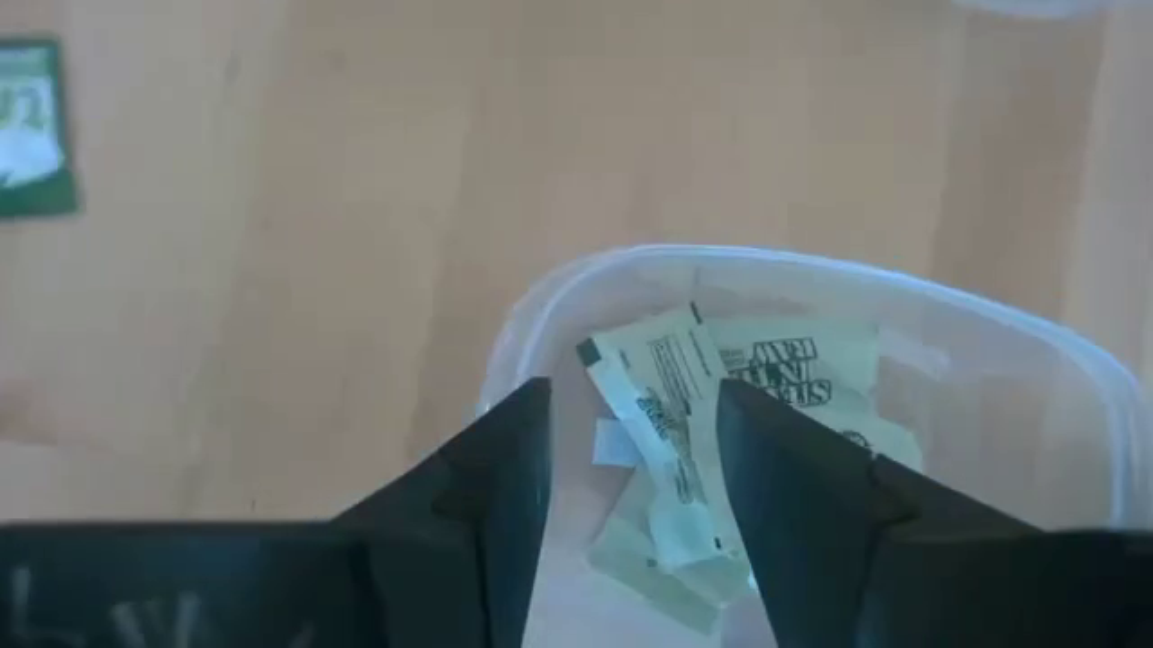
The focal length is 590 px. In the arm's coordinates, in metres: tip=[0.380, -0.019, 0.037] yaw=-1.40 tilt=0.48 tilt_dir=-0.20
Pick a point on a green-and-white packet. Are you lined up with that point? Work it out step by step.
Green-and-white packet: pixel (651, 360)
Spot straight below the gripper: (584, 406)
Offset right in the picture: about 0.015 m
Offset up in the picture: about 0.012 m
Picture right, in the arm's axes = (cos(yaw), sin(yaw)) = (cos(-1.40), sin(-1.40)) = (0.170, -0.985)
Picture up, in the arm's axes = (-sin(yaw), cos(yaw)) = (0.985, 0.170)
Move = offset right * picture right + offset up * picture up = 0.015 * (0.170, -0.985) + 0.012 * (0.985, 0.170) = (0.014, -0.013) m
New position = tip + move = (0.380, -0.019) + (0.014, -0.013) = (0.394, -0.032) m
Distance to move = sqrt(0.014^2 + (-0.013)^2) = 0.019 m
Lined up (within 0.02 m)? 0.019 < 0.02, so yes
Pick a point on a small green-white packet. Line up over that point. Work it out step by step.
Small green-white packet: pixel (38, 179)
Spot straight below the gripper: (584, 406)
Offset right in the picture: about -0.128 m
Offset up in the picture: about 0.053 m
Picture right, in the arm's axes = (cos(yaw), sin(yaw)) = (cos(-1.40), sin(-1.40)) = (0.170, -0.985)
Picture up, in the arm's axes = (-sin(yaw), cos(yaw)) = (0.985, 0.170)
Move = offset right * picture right + offset up * picture up = -0.128 * (0.170, -0.985) + 0.053 * (0.985, 0.170) = (0.030, 0.135) m
New position = tip + move = (0.380, -0.019) + (0.030, 0.135) = (0.410, 0.116) m
Distance to move = sqrt(0.030^2 + 0.135^2) = 0.138 m
Lined up already (within 0.02 m)? 0.138 >= 0.02, so no
